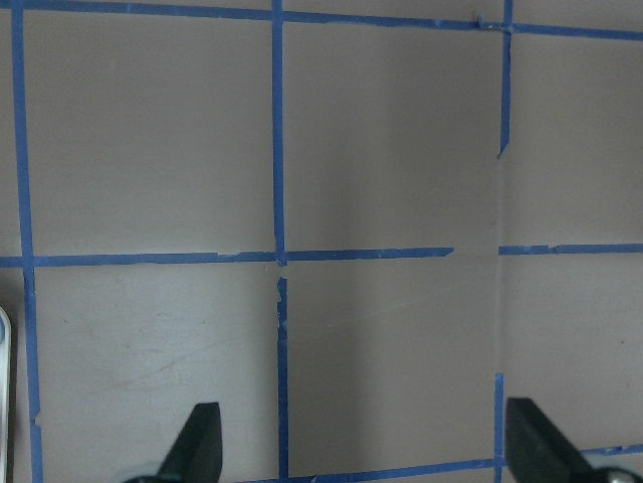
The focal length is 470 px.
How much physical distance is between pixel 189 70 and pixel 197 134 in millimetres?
61

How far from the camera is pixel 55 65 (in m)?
0.436

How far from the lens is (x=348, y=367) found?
493 mm

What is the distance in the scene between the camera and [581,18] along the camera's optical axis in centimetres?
50.9

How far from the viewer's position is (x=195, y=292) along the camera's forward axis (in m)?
0.466

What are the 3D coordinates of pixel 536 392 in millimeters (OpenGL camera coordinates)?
(239, -169, -526)

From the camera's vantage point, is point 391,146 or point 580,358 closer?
point 391,146

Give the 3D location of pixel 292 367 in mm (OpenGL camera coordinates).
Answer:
(-33, -129, -484)

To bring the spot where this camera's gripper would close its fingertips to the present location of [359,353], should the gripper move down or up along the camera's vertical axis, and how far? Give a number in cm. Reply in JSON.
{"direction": "down", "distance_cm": 5.9}

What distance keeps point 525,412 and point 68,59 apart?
479 mm

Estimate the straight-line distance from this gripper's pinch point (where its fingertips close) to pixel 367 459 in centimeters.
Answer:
38.5

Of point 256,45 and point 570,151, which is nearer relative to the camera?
point 256,45

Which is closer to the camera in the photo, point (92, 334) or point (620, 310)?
point (92, 334)

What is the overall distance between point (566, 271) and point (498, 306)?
89 mm

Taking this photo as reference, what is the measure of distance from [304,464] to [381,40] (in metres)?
0.448

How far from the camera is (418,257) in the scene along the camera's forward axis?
497 millimetres

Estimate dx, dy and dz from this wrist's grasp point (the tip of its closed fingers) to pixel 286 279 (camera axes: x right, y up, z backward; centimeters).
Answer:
(-5.1, 2.1, -31.8)

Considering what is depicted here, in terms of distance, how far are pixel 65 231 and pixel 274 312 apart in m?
0.215

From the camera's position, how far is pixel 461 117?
496mm

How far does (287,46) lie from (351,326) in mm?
292

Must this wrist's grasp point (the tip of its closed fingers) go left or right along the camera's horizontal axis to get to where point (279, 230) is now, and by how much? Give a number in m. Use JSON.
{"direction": "left", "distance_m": 0.058}

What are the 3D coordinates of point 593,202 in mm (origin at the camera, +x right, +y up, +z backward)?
(303, 46, -524)

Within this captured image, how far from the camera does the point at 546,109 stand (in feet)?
1.670

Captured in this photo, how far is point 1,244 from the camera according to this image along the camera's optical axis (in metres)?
0.438

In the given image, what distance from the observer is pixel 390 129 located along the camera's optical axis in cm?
48.5
